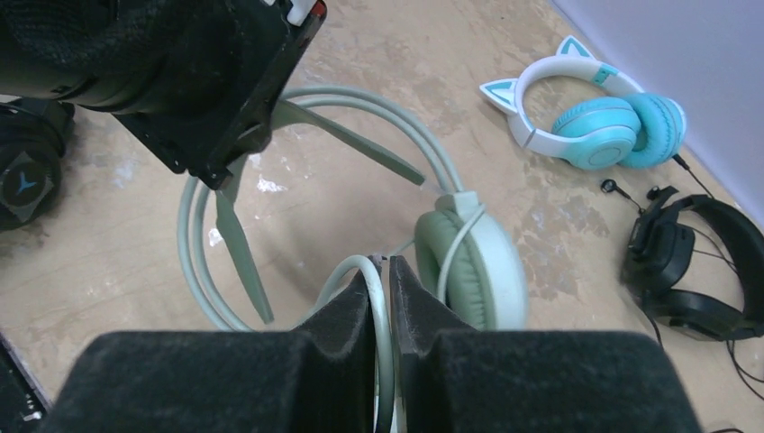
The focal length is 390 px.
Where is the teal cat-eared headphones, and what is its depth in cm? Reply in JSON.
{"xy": [624, 128], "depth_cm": 40.4}
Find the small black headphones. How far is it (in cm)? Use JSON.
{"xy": [661, 243], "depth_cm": 39.2}
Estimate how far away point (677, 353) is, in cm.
42.9
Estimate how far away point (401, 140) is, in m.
0.44
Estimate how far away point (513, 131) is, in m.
0.44
